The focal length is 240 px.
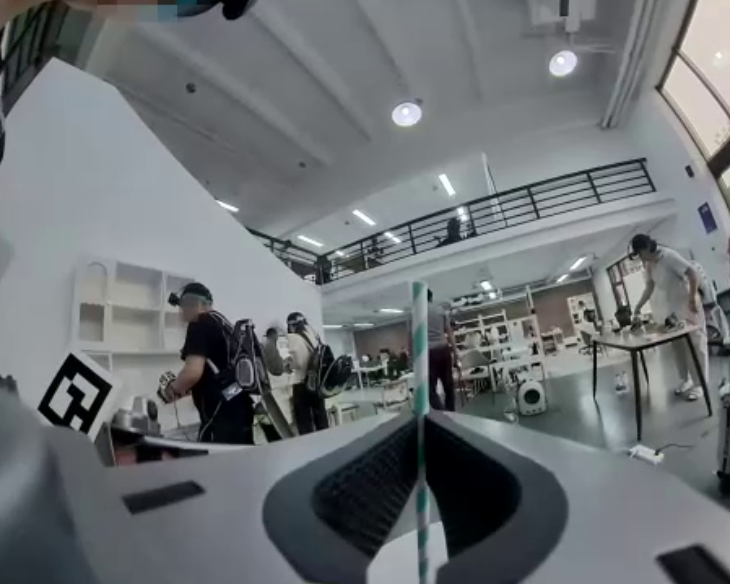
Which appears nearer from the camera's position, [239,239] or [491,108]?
[239,239]

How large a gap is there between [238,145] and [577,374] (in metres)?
9.87

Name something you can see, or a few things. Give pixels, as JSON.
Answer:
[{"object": "green-and-white striped straw", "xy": [420, 425]}]

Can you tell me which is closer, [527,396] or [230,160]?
[527,396]

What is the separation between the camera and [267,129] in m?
5.85

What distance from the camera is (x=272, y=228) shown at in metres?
8.95

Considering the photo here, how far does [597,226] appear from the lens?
3.24 meters

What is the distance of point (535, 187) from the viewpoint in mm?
4114

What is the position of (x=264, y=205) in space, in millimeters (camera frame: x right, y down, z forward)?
(-3834, -3172, 8955)

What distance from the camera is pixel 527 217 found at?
428.6 centimetres

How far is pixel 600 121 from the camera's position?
10.554 ft

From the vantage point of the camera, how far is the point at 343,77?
458.0 centimetres

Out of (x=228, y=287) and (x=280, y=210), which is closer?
(x=228, y=287)

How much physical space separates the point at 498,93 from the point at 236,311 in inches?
263.44

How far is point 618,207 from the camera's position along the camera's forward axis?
292.5 cm

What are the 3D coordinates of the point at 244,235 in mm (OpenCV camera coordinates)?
(-1606, -741, 3185)

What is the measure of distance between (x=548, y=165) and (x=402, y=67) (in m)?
3.92

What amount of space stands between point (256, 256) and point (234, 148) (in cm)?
524.8
